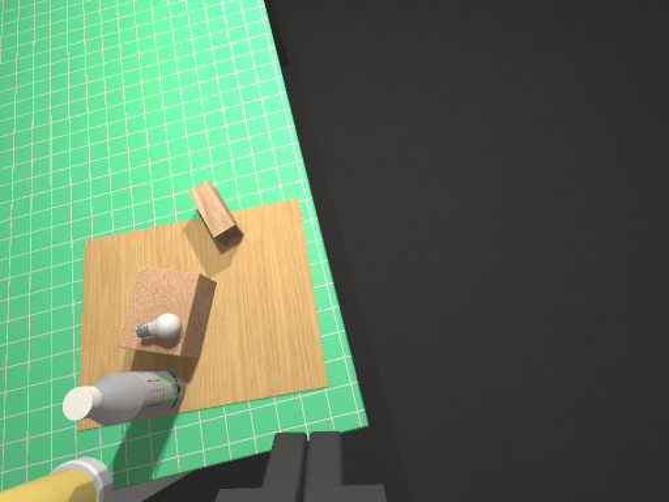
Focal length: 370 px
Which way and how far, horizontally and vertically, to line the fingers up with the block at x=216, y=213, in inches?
left by 6.2 / up by 3.4
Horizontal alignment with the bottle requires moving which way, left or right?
left
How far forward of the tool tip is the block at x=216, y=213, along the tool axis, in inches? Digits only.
16.2
